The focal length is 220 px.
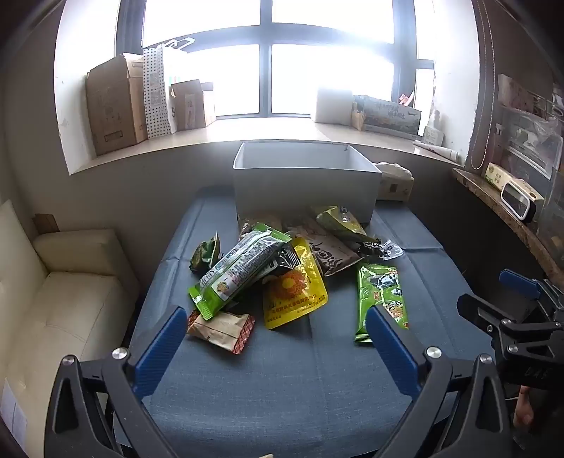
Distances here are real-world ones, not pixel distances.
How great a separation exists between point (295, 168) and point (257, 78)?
0.83 m

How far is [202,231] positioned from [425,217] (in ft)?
2.49

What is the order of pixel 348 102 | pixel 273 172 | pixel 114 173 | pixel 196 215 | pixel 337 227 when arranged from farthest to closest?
pixel 348 102, pixel 114 173, pixel 196 215, pixel 273 172, pixel 337 227

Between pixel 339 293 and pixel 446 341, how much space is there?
7.46 inches

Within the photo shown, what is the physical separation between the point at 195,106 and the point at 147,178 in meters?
0.38

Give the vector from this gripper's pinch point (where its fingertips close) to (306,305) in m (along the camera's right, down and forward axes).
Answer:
(0.034, 0.041, 0.127)

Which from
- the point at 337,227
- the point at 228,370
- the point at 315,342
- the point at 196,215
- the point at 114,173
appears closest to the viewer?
the point at 228,370

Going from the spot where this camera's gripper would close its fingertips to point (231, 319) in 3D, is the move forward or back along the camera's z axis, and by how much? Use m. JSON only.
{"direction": "forward", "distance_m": 0.119}

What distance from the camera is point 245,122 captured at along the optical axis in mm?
783

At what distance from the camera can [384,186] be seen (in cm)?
50.8

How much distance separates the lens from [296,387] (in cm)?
20.1

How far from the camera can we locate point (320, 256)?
1.084ft

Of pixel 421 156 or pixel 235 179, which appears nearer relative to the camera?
pixel 235 179

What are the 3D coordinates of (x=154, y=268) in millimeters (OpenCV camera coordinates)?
(-503, 102, 777)

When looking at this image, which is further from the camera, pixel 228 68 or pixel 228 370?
pixel 228 68

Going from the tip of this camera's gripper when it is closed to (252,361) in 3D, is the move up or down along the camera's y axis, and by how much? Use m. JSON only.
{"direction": "down", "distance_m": 0.102}

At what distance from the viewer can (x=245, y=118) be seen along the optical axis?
0.89m

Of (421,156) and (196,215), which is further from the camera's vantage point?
(421,156)

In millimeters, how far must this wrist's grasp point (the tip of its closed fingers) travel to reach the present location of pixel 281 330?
149

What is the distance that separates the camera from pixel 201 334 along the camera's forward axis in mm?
237

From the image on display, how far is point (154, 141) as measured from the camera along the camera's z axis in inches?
24.20

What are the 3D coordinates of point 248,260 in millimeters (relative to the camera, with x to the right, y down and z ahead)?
(-38, 21, 273)

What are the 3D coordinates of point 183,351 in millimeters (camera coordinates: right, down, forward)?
(-118, 134, 227)

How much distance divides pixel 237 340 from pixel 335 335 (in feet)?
0.40

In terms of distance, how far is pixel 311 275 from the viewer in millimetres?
286

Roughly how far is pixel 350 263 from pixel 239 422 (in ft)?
0.87

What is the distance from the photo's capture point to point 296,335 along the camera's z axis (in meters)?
0.25
